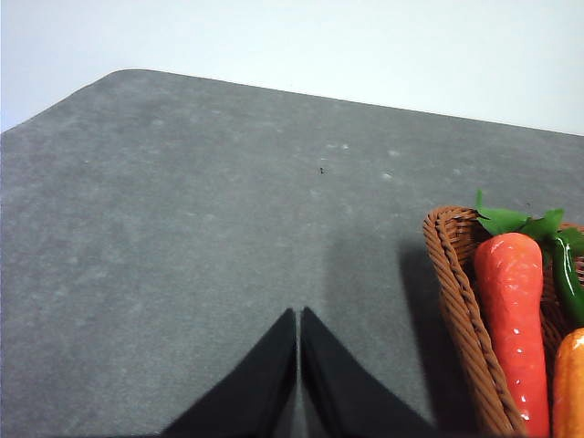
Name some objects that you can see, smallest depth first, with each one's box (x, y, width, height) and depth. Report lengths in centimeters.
- red pepper: [474, 233, 75, 204]; 26.3 cm
- green chili pepper: [551, 233, 33, 94]; 28.6 cm
- brown wicker basket: [423, 206, 145, 230]; 30.5 cm

